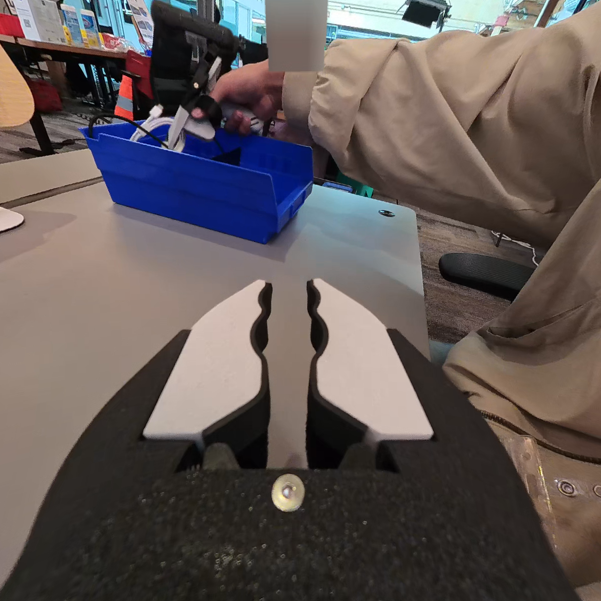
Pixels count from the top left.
Between the surface at (572,446) and the black chair armrest near (484,274), the one lying at greater depth is the black chair armrest near (484,274).
The direct distance between the grey table near (109,295) and the blue bin near (193,186) works out to 18.4cm.
When the grey table near (109,295) and the blue bin near (193,186) are compared by camera distance, the farther is the blue bin.
Taking depth into account, the black chair armrest near (484,274) and the surface at (552,117) are 19.8cm apart.
Measured from the camera, the surface at (383,129) is 32.9cm away.
